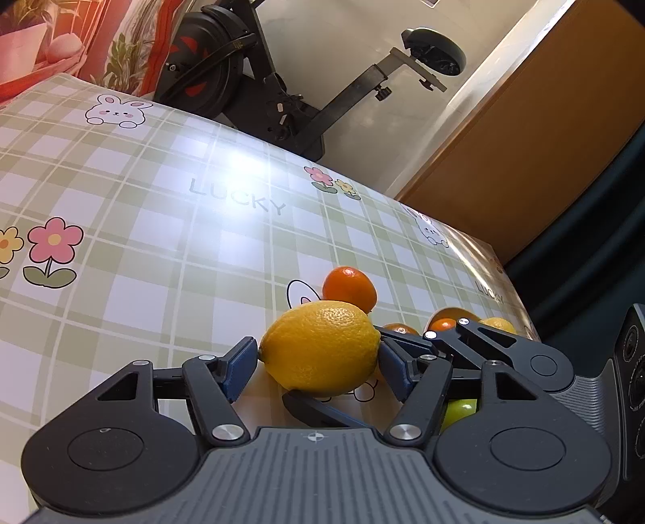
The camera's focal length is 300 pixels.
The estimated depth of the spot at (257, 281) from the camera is 0.208 meters.
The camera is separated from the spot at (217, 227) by 0.218 meters.
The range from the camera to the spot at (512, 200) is 0.556 meters.
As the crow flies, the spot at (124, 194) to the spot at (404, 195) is 0.582 meters.
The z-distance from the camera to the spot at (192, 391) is 0.076 meters.
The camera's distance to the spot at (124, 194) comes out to 0.186 meters.
